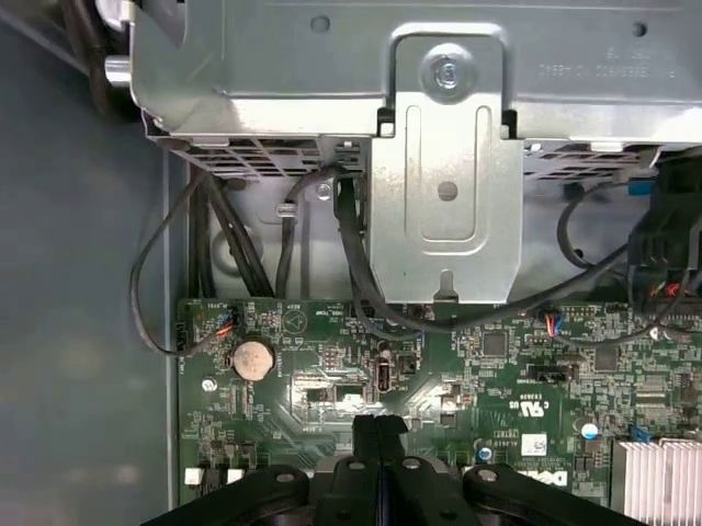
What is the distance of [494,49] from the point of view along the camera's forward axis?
13.5cm

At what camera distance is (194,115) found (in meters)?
0.14

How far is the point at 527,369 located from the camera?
0.22m

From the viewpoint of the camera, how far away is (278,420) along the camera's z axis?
22.5 centimetres

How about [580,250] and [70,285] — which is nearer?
[70,285]

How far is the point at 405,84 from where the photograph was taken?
136 mm

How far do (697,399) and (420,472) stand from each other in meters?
0.20

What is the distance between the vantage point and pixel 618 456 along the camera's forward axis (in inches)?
8.67

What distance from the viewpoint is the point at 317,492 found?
10.4 centimetres

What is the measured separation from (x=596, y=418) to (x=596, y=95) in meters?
0.17

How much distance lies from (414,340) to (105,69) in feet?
0.56

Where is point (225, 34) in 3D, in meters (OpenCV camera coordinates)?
(-0.038, -0.073, 0.135)

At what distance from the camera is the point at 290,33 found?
0.445 ft

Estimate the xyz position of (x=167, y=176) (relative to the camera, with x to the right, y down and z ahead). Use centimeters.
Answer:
(-8.8, -4.4, 21.1)

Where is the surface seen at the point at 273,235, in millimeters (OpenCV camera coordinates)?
(-41, -18, 237)

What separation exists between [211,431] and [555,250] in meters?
0.21

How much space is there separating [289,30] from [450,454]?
20.6cm

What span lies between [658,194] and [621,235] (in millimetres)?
72

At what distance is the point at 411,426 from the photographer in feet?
0.74

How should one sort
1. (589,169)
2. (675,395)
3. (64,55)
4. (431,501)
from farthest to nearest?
(675,395) > (589,169) > (64,55) > (431,501)

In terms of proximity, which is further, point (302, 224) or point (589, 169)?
point (302, 224)

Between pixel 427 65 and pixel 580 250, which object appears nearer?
pixel 427 65

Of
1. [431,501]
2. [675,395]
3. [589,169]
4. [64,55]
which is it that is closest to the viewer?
[431,501]
